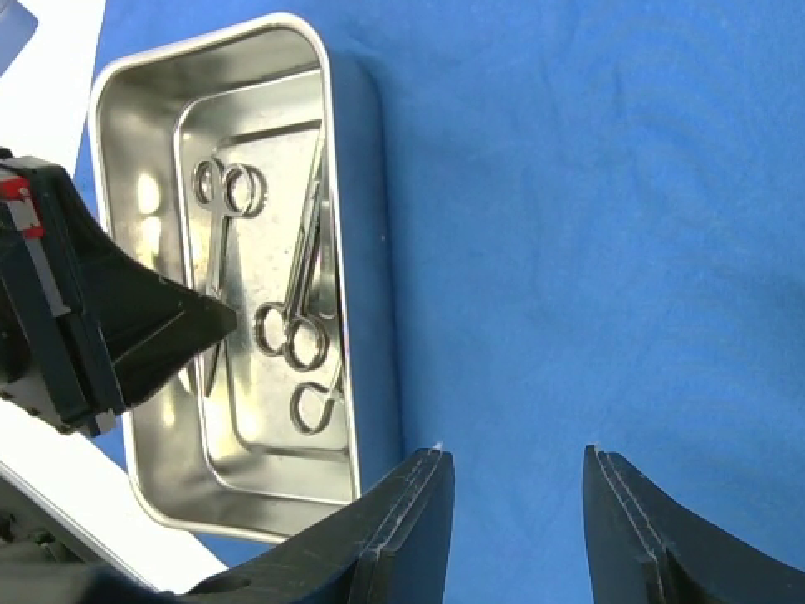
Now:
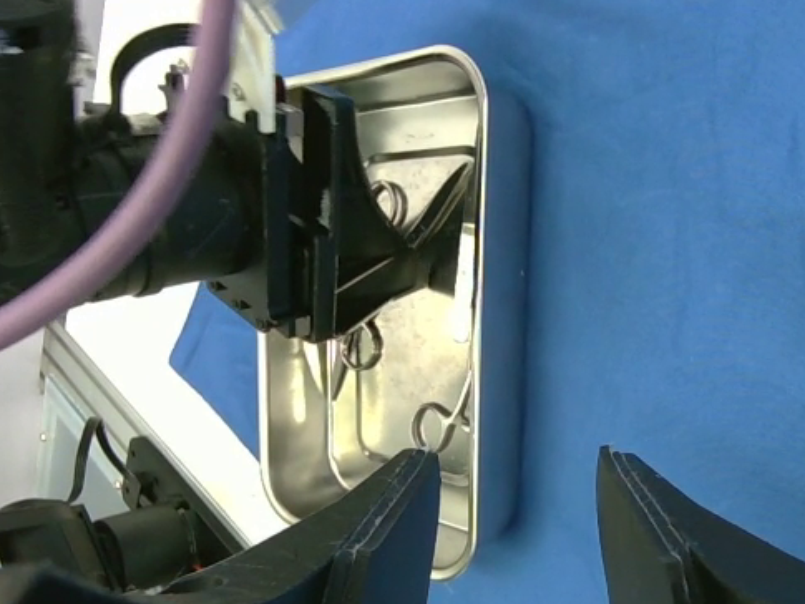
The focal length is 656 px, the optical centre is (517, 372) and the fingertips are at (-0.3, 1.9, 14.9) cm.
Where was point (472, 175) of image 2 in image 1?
[323, 149]
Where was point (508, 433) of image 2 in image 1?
[384, 398]
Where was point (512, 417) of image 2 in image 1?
[386, 382]
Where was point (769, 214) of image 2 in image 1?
[603, 154]
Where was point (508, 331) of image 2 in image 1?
[375, 295]
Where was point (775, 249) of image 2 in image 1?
[612, 185]
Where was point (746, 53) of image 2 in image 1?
[567, 9]
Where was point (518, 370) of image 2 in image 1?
[388, 336]
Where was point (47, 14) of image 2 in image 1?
out of view
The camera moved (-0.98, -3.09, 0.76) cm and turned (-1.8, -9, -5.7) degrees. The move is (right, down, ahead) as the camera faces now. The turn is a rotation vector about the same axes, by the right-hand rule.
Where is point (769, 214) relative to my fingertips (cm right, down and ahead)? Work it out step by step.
Match in image 1: (603, 154)
Lens distortion: small
With the camera's turn undone = (603, 154) rotated by (1.8, 9, 5.7) degrees = (736, 138)
Disparity in y = 138 − 214 = -76 px
Pixels from centre = 138 − 372 = -234 px
Depth = (focal length × move down − pixels from centre × move ahead) ÷ disparity = (656 × (-3.09) − (-234) × 0.76) ÷ (-76) = (-2027.04 − (-177.84)) ÷ (-76) = -1849.2 ÷ (-76) = 24.3 cm
Right of the camera = (x − centre x) × depth ÷ focal length = (769 − 517) × 24.3 ÷ 656 = 9.3 cm
Down from the camera = (y − centre y) × depth ÷ focal length = (214 − 372) × 24.3 ÷ 656 = -5.9 cm
From the fingertips = (right, down, depth) − fingertips = (9.3, -5.9, 24.3) − (-0.3, 1.9, 14.9) = (9.6, -7.8, 9.4) cm
Between the fingers? no
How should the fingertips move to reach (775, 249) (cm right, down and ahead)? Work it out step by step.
Match in image 1: (612, 185)
Lens distortion: small
With the camera's turn undone = (612, 185) rotated by (1.8, 9, 5.7) degrees = (742, 171)
Disparity in y = 171 − 249 = -78 px
Pixels from centre = 171 − 372 = -201 px
Depth = (focal length × move down − pixels from centre × move ahead) ÷ disparity = (656 × (-3.09) − (-201) × 0.76) ÷ (-78) = (-2027.04 − (-152.76)) ÷ (-78) = -1874.28 ÷ (-78) = 24.0 cm
Right of the camera = (x − centre x) × depth ÷ focal length = (775 − 517) × 24.0 ÷ 656 = 9.4 cm
Down from the camera = (y − centre y) × depth ÷ focal length = (249 − 372) × 24.0 ÷ 656 = -4.5 cm
From the fingertips = (right, down, depth) − fingertips = (9.4, -4.5, 24.0) − (-0.3, 1.9, 14.9) = (9.7, -6.4, 9.1) cm
Between the fingers? no
